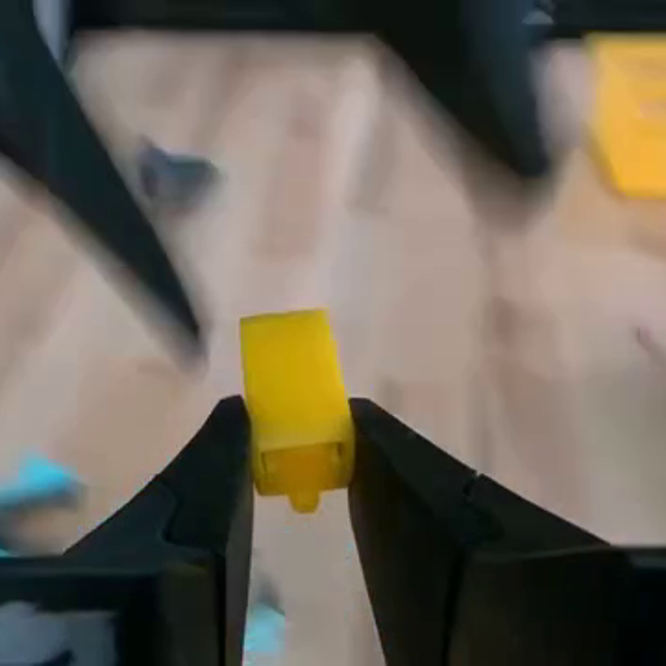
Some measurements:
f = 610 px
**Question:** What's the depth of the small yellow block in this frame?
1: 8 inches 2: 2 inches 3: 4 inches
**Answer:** 3

